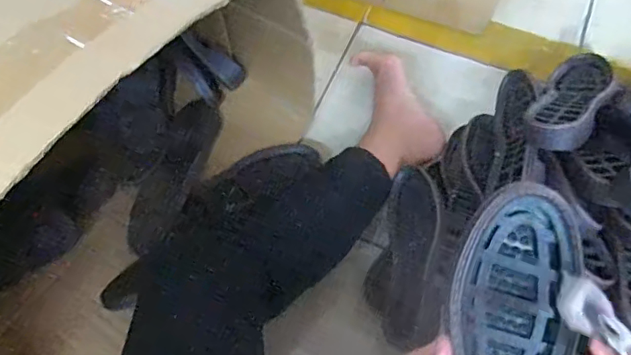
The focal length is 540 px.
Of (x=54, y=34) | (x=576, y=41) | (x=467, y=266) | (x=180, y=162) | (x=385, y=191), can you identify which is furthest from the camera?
(x=576, y=41)

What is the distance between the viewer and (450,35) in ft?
3.25

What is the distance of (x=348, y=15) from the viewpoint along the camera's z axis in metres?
1.04

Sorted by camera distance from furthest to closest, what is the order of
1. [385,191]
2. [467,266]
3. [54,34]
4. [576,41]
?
[576,41] > [385,191] > [54,34] > [467,266]

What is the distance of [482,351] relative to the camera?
14.99 inches

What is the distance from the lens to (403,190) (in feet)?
2.67

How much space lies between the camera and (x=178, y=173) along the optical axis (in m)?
0.91

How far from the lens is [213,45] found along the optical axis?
86.8cm

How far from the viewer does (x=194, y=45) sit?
2.777 feet

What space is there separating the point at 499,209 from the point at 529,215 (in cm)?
2.8

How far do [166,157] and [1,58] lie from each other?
1.421 feet

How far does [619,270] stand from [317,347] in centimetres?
48.6

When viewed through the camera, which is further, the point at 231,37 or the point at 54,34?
the point at 231,37

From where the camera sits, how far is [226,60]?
89.5 cm

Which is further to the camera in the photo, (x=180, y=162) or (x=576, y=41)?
(x=576, y=41)

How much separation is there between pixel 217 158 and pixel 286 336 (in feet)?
1.07

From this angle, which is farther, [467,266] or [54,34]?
[54,34]

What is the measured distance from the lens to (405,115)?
819 millimetres

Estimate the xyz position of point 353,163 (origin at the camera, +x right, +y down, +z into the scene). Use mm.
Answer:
(55, -22, 783)

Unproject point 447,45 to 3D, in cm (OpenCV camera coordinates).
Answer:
(24.5, -24.6, 97.9)

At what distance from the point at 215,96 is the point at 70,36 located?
1.478 feet

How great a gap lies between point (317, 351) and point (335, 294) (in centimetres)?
9.6

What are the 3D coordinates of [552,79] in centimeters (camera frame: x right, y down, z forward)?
(35.6, -14.8, 79.3)
